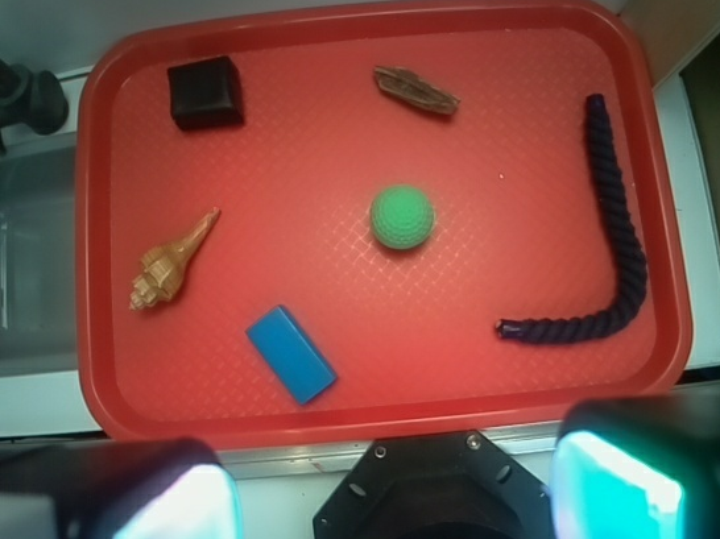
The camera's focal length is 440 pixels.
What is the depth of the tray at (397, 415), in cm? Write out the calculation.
Actual span: about 40.6 cm
Edge pixels: (76, 250), (671, 191)
Span in the image = sqrt((671 - 76)^2 + (250 - 191)^2) = 598 px
Depth = focal length * actual span / span in the image = 440 * 40.6 / 598 = 29.9 cm
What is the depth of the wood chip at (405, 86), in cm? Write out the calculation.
Actual span: about 6.5 cm
Edge pixels: (373, 70), (455, 111)
Span in the image = sqrt((455 - 373)^2 + (111 - 70)^2) = 92 px
Depth = focal length * actual span / span in the image = 440 * 6.5 / 92 = 31.1 cm
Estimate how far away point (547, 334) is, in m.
0.287
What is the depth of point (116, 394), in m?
0.280
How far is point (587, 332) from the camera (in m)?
0.288
